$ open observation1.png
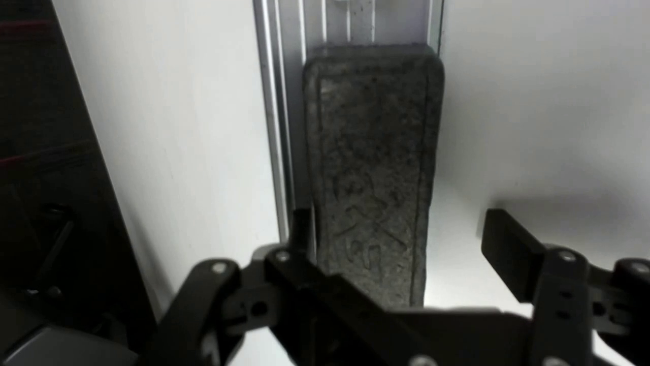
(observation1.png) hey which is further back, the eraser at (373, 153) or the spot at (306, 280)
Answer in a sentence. Of the eraser at (373, 153) and the spot at (306, 280), the more remote from the camera is the eraser at (373, 153).
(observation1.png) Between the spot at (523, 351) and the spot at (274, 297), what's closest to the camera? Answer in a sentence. Between the spot at (523, 351) and the spot at (274, 297), the one more in the foreground is the spot at (523, 351).
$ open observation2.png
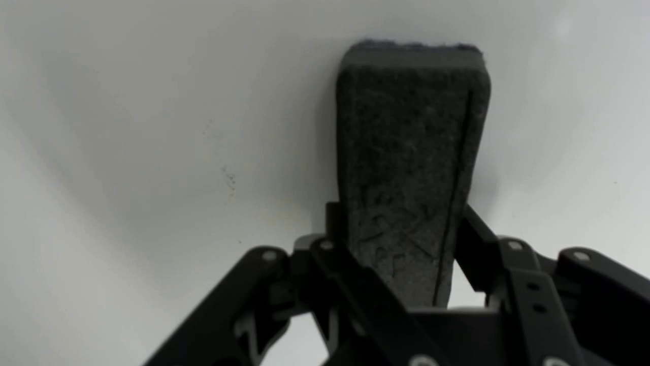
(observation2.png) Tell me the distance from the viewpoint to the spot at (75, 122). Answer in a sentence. The depth of the spot at (75, 122) is 0.183 m.
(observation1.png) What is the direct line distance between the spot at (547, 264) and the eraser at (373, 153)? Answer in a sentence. The spot at (547, 264) and the eraser at (373, 153) are 0.066 m apart.
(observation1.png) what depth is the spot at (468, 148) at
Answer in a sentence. The camera is separated from the spot at (468, 148) by 0.167 m.
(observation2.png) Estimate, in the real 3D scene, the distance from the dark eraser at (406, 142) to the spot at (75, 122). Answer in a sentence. The 3D distance between the dark eraser at (406, 142) and the spot at (75, 122) comes to 0.162 m.
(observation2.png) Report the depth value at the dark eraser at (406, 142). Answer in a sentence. The dark eraser at (406, 142) is at a depth of 0.129 m.
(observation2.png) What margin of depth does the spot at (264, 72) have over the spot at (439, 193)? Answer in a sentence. With the spot at (439, 193) set to zero depth, the spot at (264, 72) sits at 0.023 m.
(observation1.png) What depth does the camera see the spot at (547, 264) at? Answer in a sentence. Measured from the camera, the spot at (547, 264) is 0.113 m away.
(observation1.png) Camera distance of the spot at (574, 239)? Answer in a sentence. From where the picture was taken, the spot at (574, 239) is about 0.147 m away.
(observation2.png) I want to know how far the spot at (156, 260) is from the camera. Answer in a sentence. The distance from the camera to the spot at (156, 260) is 0.229 m.
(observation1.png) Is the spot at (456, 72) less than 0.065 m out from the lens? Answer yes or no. no
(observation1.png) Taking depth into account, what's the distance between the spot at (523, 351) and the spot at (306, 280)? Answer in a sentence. As the crow flies, the spot at (523, 351) to the spot at (306, 280) is 0.053 m.
